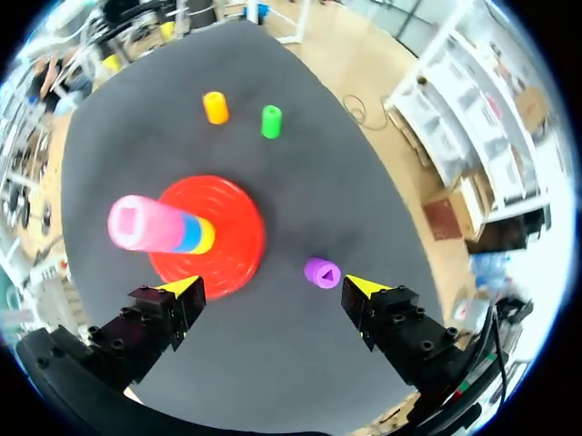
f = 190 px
Please tell me the depth of point <313, 125> as seen from the camera.
A. 32.4 inches B. 19.4 inches C. 11.7 inches D. 53.9 inches
C
What is the Euclidean distance between point <187, 128> and point <306, 223>?
A. 6.2 inches B. 16.5 inches C. 10.1 inches D. 27.0 inches
C
Under 7 inches from the camera, point <366, 146>?
A. Yes B. No
B
What's the distance to point <306, 223> from the camera position?
A. 18.5 inches B. 10.5 inches
B
Estimate the depth separation of point <177, 136> relative to point <155, 351>.
A. 3.5 inches B. 9.3 inches C. 5.7 inches
B
How far from the camera would you say point <388, 277> is?
A. 16.9 inches B. 10.1 inches
B
So how far away from us is point <187, 128> in this picture?
A. 3.6 inches B. 2.0 inches C. 11.2 inches D. 6.3 inches
C
